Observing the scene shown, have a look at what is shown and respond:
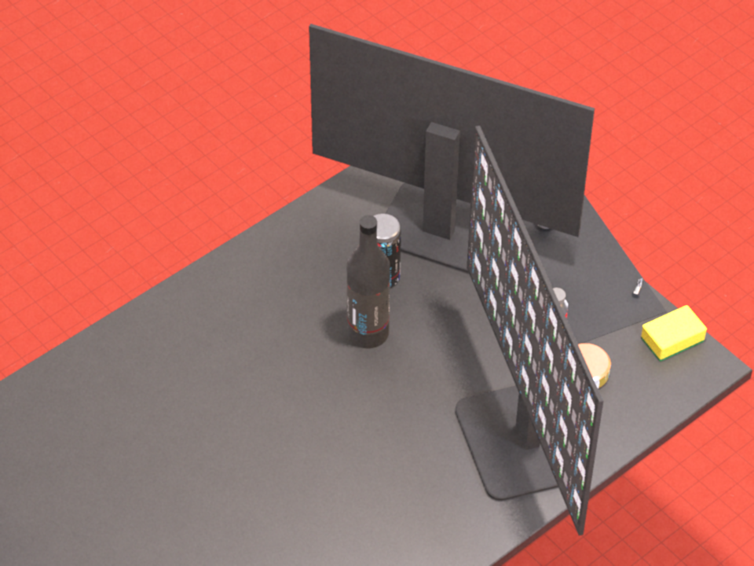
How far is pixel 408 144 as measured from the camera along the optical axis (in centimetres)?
374.3

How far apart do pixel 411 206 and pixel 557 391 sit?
0.78 metres

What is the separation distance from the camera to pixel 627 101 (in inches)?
202.13

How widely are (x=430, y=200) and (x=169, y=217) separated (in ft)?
4.06

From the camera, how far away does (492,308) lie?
138.70 inches

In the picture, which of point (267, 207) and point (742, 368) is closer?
point (742, 368)

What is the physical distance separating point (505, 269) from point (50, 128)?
2000mm

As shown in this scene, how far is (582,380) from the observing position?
3.07m

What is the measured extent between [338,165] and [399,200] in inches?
42.92

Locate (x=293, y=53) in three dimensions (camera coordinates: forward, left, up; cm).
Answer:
(523.7, 21.3, 58.4)

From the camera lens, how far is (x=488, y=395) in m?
3.62

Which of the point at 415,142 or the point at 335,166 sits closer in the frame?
the point at 415,142

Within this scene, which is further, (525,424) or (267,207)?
(267,207)

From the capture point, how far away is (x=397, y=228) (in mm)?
3693

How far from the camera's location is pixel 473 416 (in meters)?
3.59

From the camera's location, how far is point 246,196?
193.78 inches

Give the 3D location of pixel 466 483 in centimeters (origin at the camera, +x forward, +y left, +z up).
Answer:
(351.6, -15.3, -34.1)
